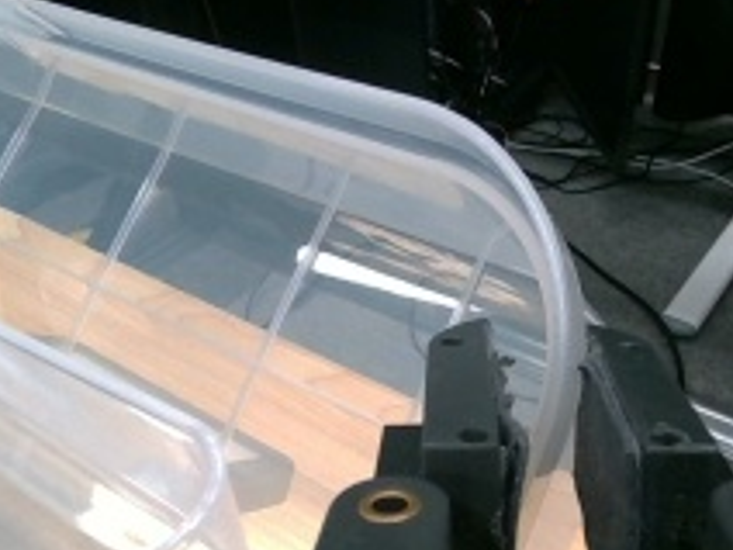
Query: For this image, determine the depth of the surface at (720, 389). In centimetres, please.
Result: about 117.2 centimetres
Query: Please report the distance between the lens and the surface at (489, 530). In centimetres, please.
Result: about 7.6 centimetres
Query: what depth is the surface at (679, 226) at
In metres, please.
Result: about 1.515 metres
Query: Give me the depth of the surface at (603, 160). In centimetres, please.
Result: about 173.4 centimetres
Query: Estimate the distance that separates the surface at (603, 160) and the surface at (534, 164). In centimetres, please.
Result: about 16.4 centimetres
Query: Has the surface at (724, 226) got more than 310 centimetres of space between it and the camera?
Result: nope
